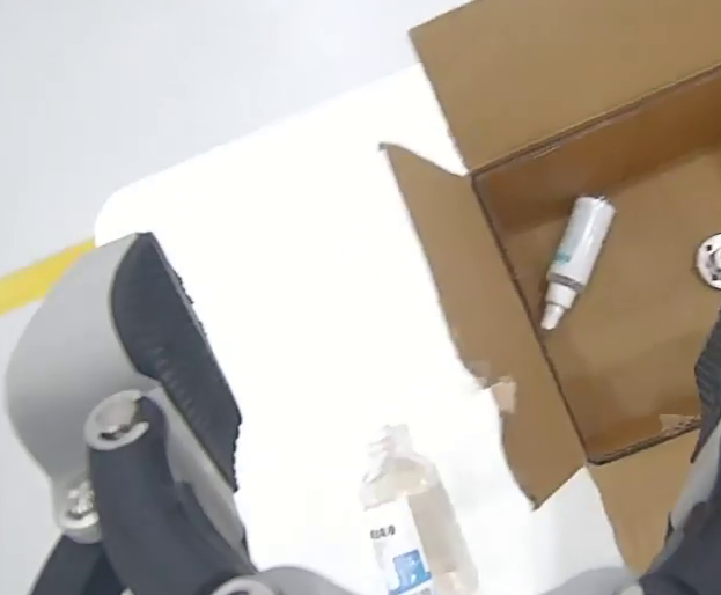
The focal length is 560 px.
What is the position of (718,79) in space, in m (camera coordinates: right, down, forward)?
(0.280, -0.172, 0.385)

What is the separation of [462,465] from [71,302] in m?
0.439

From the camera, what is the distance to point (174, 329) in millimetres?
111

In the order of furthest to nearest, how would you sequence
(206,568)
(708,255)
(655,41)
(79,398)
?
(708,255) > (655,41) > (79,398) > (206,568)

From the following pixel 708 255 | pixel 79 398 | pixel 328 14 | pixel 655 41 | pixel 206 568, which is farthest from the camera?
pixel 328 14

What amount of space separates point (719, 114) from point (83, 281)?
1.724 ft

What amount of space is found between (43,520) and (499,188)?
1.260 m

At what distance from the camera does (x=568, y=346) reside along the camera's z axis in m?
0.526

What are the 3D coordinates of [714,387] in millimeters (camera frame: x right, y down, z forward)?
(68, 18, 98)

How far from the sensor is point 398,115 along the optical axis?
587 mm

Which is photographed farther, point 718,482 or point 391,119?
point 391,119

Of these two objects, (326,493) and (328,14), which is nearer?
(326,493)

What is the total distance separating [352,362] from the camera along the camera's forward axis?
0.547 meters

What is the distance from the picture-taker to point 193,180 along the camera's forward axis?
68.4cm

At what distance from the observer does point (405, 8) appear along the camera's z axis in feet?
4.533

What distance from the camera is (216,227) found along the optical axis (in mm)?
654

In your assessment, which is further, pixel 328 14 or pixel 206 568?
pixel 328 14

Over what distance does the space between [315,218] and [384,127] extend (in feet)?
0.402

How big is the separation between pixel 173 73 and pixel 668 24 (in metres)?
1.511

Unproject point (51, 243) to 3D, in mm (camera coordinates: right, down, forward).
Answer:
(-818, -146, 1585)

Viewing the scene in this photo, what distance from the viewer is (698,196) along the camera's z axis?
0.509 meters

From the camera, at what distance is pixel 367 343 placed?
1.789 ft

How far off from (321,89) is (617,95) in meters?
1.137
